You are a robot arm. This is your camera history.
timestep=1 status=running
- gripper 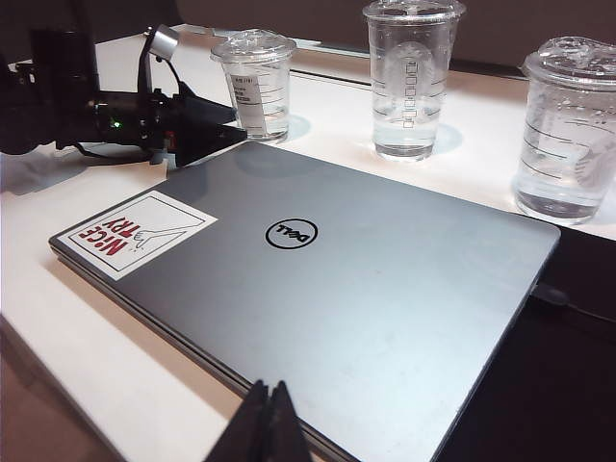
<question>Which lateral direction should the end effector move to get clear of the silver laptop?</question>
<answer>Left</answer>
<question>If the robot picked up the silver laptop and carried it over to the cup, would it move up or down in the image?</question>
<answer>Up</answer>
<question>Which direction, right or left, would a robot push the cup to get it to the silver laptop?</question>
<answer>Right</answer>
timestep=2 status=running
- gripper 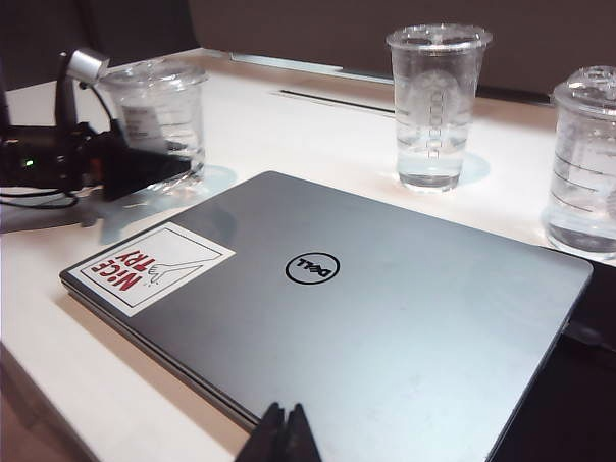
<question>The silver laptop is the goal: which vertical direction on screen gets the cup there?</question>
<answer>Down</answer>
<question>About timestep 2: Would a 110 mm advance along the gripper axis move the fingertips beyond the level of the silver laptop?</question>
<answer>No</answer>
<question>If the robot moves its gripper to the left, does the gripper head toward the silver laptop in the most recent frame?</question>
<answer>No</answer>
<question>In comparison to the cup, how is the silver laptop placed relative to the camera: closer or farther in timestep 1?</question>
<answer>Closer</answer>
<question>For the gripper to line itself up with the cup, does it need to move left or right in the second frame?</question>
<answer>Right</answer>
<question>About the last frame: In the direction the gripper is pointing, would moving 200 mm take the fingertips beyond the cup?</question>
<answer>No</answer>
